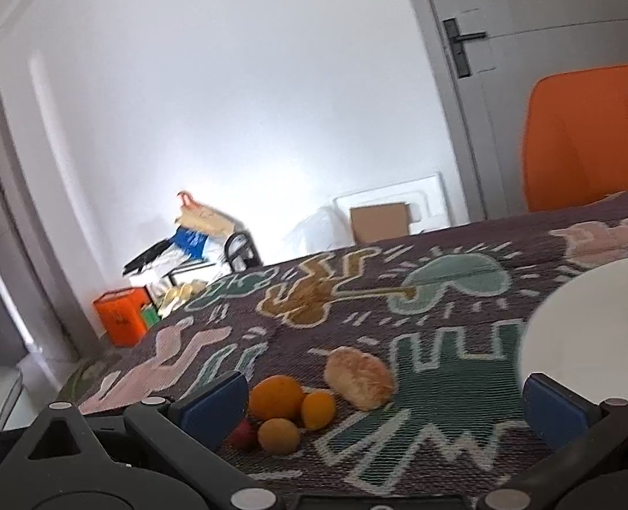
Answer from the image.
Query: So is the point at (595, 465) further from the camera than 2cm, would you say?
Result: yes
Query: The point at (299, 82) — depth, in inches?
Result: 67.1in
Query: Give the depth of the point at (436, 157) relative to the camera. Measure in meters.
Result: 1.636m
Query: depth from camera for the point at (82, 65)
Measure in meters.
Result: 2.039m
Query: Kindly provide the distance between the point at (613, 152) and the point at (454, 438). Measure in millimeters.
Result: 635mm
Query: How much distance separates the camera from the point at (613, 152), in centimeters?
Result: 59.5cm
